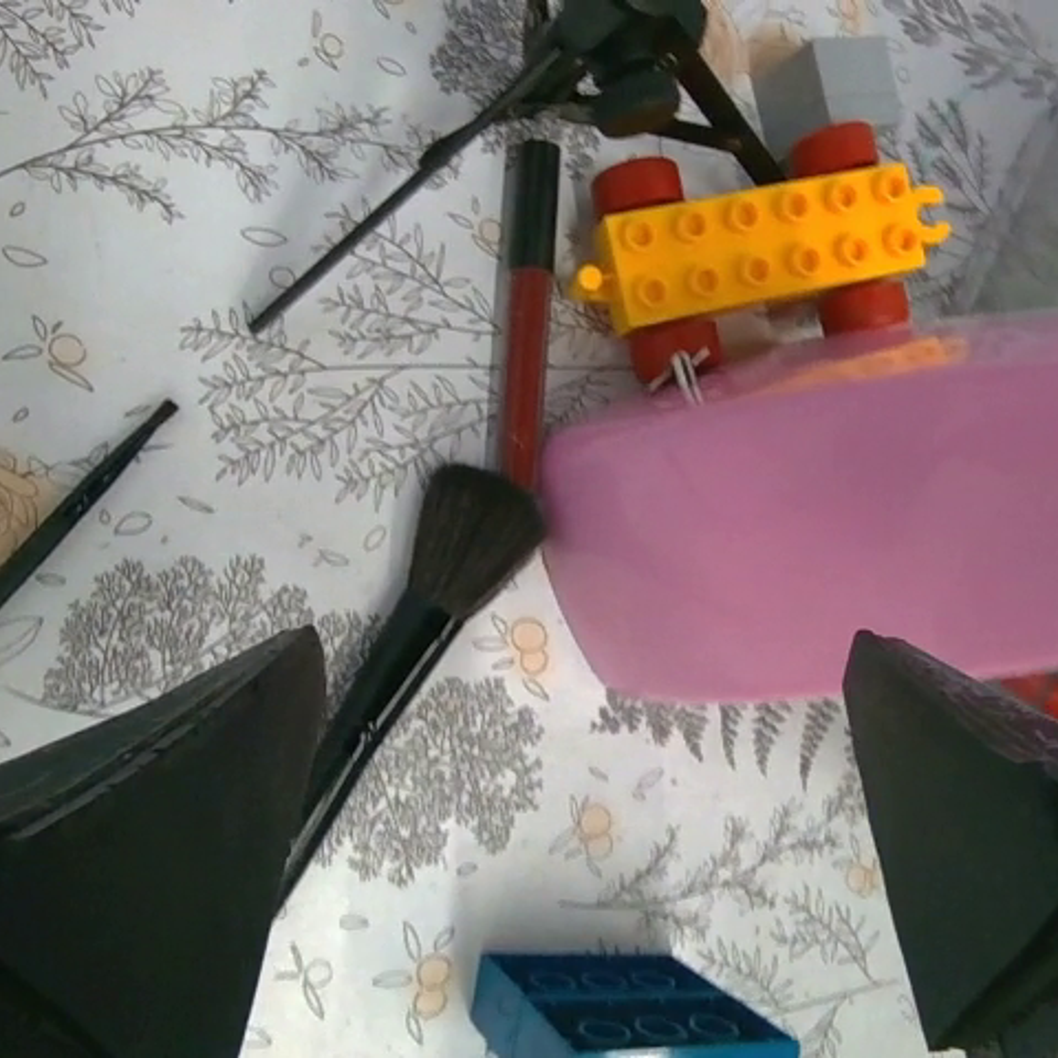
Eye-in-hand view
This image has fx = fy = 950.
1. Would you be wrong to say the yellow block @ (785, 241) is in neither the centre nor the right of the picture?
1. no 2. yes
2
2. If the yellow block @ (785, 241) were pushed a little toward the left edge of the frame, would it get farther from the centre?
1. yes 2. no
2
